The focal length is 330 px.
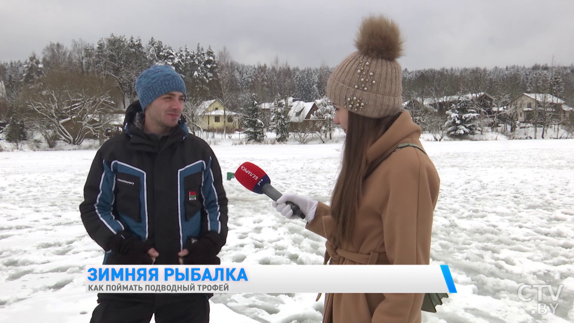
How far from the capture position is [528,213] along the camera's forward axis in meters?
6.19

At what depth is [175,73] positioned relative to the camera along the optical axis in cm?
218

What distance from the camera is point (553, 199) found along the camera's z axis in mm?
7156

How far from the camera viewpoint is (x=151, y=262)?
190cm

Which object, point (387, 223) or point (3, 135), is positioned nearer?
point (387, 223)

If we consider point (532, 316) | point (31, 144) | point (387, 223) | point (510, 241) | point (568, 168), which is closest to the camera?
point (387, 223)

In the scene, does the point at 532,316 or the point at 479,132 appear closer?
the point at 532,316

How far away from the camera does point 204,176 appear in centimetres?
216

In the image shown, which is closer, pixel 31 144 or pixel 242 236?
pixel 242 236

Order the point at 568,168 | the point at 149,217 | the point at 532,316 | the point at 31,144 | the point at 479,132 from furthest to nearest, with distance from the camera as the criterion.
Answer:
the point at 479,132 → the point at 31,144 → the point at 568,168 → the point at 532,316 → the point at 149,217

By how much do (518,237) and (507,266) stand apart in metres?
1.27

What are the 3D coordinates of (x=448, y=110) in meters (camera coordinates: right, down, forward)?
(19.45, -6.11, 39.22)

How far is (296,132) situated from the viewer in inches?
1442

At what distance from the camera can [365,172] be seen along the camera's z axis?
4.79ft

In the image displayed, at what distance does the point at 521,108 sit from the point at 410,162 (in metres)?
65.7

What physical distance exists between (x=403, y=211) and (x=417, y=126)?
1.29 feet

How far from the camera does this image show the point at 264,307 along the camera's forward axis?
10.5 ft

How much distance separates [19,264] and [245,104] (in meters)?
37.1

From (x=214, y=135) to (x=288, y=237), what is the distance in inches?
1375

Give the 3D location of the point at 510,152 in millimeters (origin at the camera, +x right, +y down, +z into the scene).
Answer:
(12199, -481, 17734)

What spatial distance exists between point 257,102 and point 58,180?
2704 centimetres

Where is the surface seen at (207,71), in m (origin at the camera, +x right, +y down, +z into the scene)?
(-12.88, -14.48, 52.59)

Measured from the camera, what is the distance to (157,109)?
208 cm
